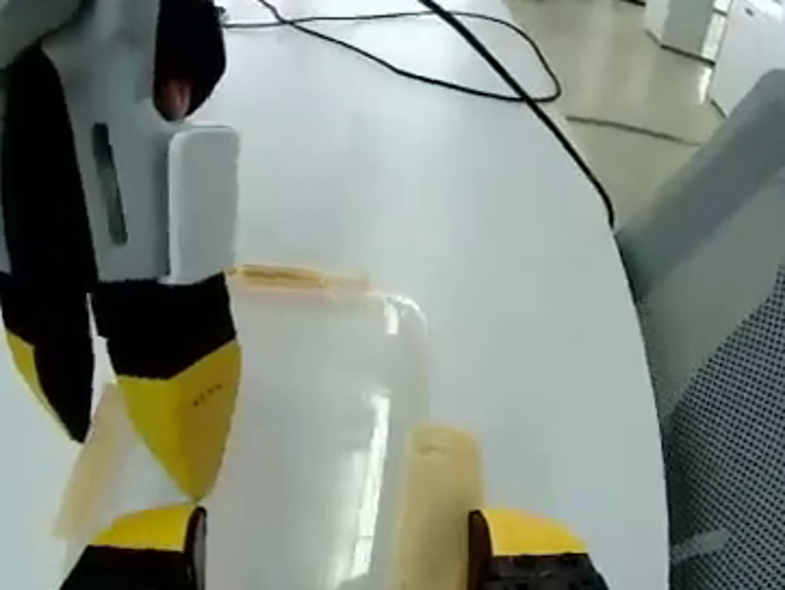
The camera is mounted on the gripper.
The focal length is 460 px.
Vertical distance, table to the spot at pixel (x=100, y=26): 185 millimetres.
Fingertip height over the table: 75 millimetres.
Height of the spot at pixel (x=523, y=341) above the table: 0 millimetres.
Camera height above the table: 203 millimetres.
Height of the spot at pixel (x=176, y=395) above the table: 116 millimetres.
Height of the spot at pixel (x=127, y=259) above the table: 143 millimetres.
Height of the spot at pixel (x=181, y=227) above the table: 148 millimetres.
